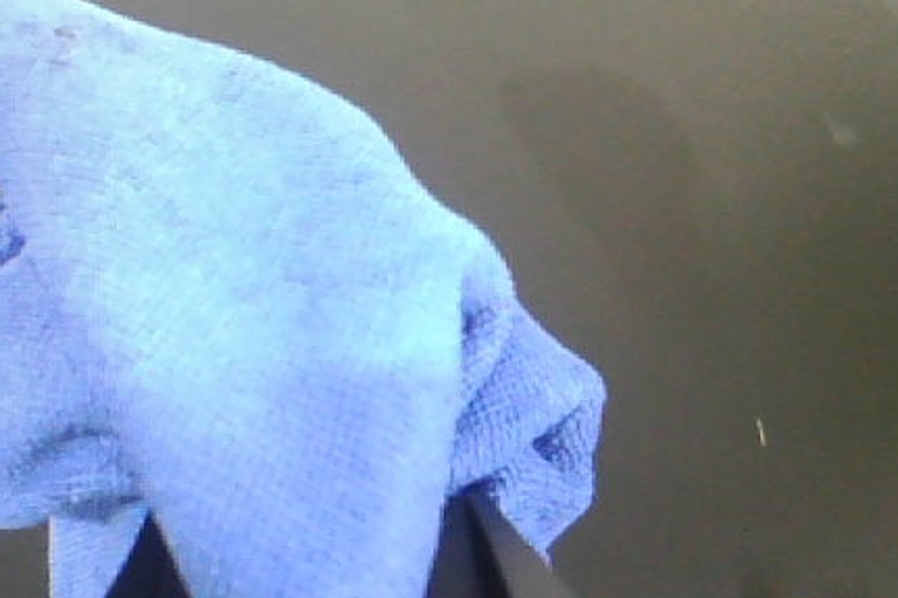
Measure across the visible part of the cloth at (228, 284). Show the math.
True span ≈ 6.8 cm
Edge pixels: (50, 540), (353, 106)
Span in the image = sqrt((353 - 50)^2 + (540 - 106)^2) = 529 px
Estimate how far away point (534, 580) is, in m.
0.10
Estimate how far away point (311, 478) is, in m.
0.10
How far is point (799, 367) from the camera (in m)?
0.42
